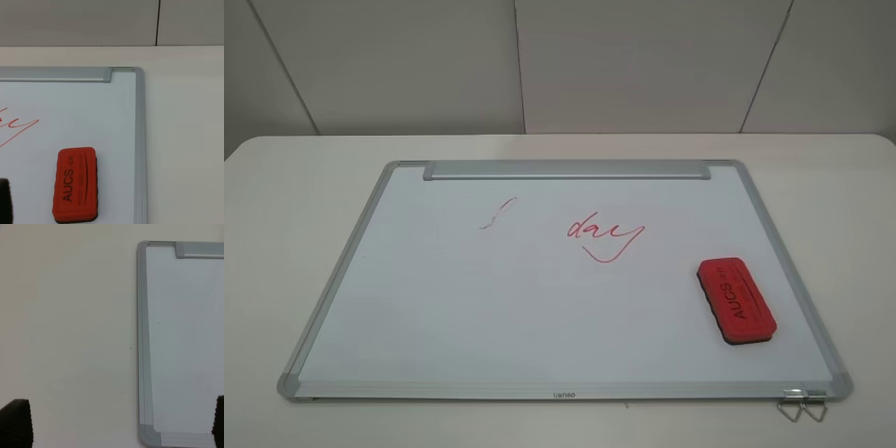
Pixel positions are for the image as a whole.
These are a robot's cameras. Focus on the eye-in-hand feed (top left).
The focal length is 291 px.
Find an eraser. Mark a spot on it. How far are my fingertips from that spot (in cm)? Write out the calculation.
Where the fingertips would meet: at (119, 188), depth ≈ 12.0 cm
Eraser: at (76, 184), depth ≈ 36.9 cm
Forward = object depth − fingertip depth = 36.9 − 12.0 = 24.9 cm
Right of the fingertips ≈ -4.8 cm
Down from the fingertips ≈ 5.8 cm
Total distance = √(forward² + right² + down²) = √(24.9² + (-4.8)² + 5.8²) = 26.0 cm
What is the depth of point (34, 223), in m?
0.36
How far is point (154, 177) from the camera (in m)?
0.41
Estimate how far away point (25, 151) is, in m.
0.44
